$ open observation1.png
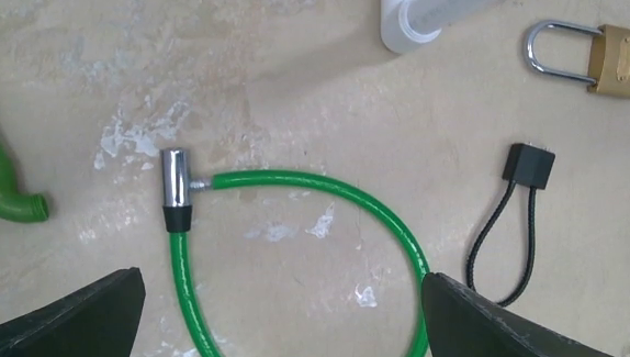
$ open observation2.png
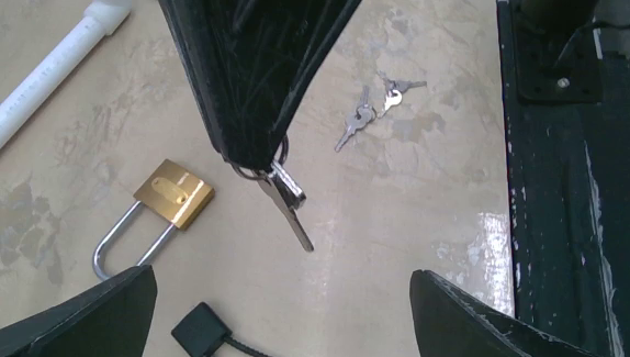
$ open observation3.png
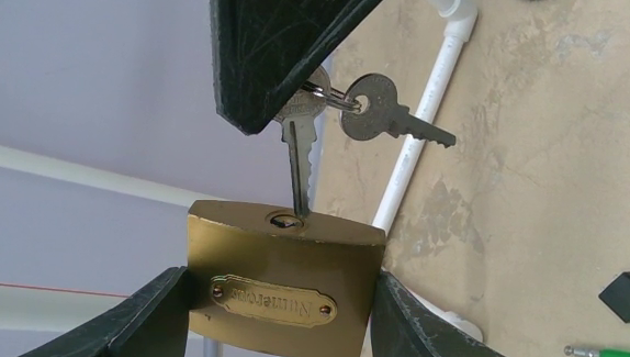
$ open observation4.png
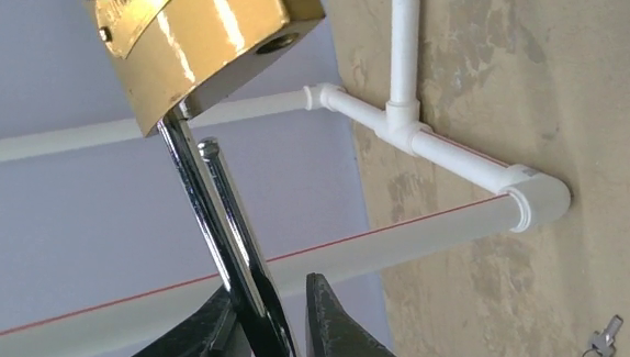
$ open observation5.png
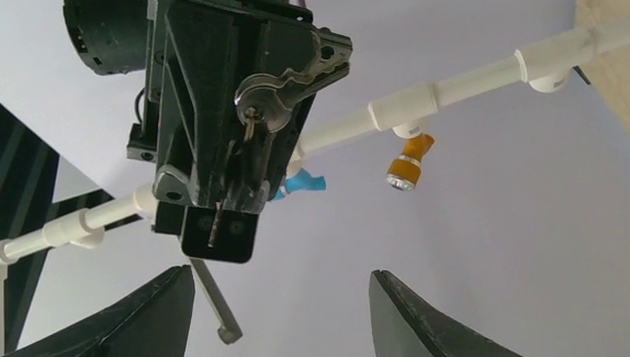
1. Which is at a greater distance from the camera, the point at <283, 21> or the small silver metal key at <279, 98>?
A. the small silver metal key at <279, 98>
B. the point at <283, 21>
B. the point at <283, 21>
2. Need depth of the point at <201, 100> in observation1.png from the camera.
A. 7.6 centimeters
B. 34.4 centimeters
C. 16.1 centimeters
B. 34.4 centimeters
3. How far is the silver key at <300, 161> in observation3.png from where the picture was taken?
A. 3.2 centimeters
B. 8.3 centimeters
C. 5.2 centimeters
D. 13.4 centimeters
D. 13.4 centimeters
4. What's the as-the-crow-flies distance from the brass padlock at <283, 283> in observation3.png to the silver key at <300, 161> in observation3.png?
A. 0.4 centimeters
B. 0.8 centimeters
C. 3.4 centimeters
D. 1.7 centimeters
C. 3.4 centimeters
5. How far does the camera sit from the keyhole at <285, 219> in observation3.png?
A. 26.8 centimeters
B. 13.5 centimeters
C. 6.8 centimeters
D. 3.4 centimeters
B. 13.5 centimeters
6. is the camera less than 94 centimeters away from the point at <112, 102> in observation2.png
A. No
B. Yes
B. Yes
